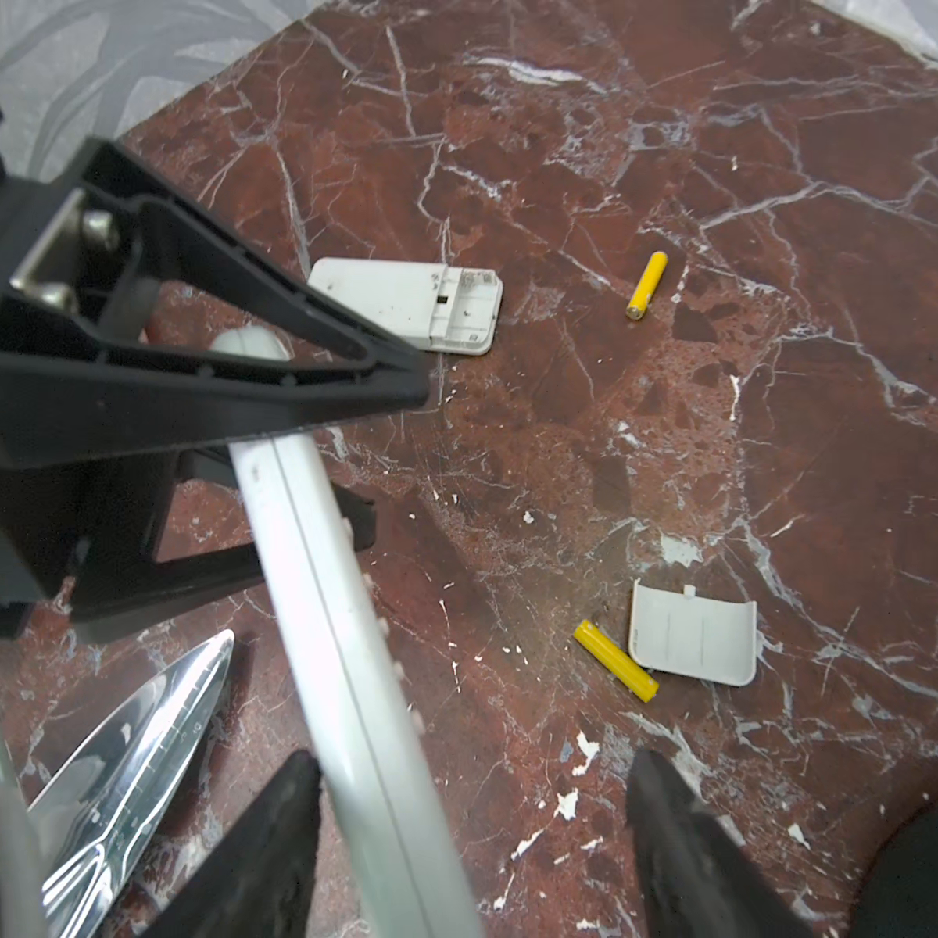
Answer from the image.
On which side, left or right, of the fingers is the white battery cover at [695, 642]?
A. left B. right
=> B. right
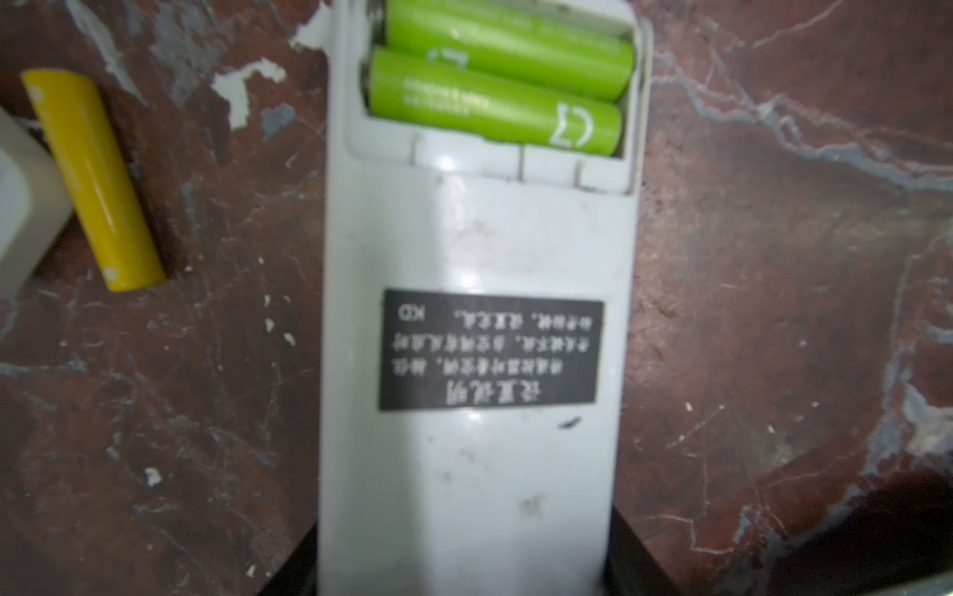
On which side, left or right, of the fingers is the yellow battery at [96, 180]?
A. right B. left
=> B. left
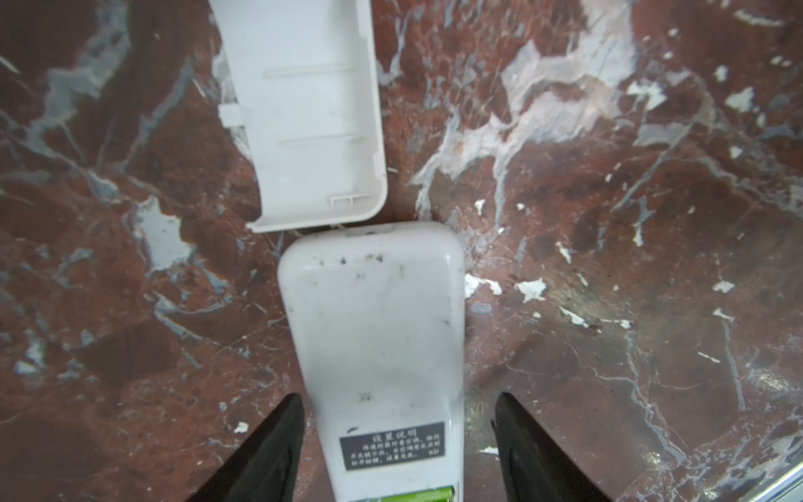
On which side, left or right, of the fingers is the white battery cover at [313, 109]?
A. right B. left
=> B. left
